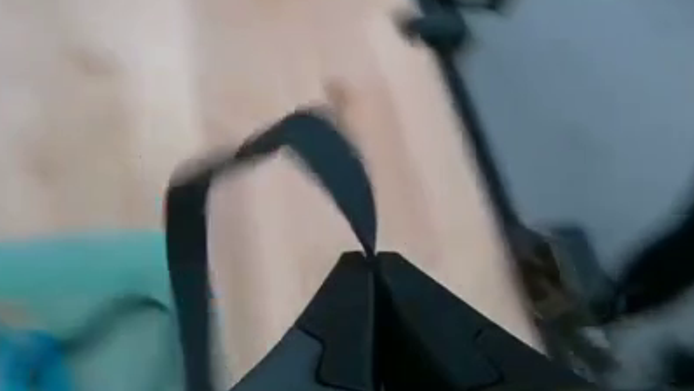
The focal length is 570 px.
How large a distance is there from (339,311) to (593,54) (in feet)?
6.410

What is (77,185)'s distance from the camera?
1.093ft

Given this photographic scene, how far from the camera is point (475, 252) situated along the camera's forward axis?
0.368m

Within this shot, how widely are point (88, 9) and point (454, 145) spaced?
0.925ft

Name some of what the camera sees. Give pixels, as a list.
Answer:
- wide black rubber band (189, 243)

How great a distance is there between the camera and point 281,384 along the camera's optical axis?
6.1cm

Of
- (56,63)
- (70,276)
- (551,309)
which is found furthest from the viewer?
(56,63)

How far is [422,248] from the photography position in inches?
14.23

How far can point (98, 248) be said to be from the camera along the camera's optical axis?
31.9 centimetres

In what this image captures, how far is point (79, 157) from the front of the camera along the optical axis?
1.121 ft

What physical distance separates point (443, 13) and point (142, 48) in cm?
23.7

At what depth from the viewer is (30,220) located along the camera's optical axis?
12.52 inches

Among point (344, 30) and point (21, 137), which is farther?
point (344, 30)

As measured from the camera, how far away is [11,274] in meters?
0.302

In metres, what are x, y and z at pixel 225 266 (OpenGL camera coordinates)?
(-0.072, -0.041, -0.330)

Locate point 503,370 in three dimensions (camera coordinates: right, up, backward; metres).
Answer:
(0.017, -0.019, -0.064)

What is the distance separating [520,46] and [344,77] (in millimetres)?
1503

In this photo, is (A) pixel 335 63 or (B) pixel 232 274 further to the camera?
(A) pixel 335 63
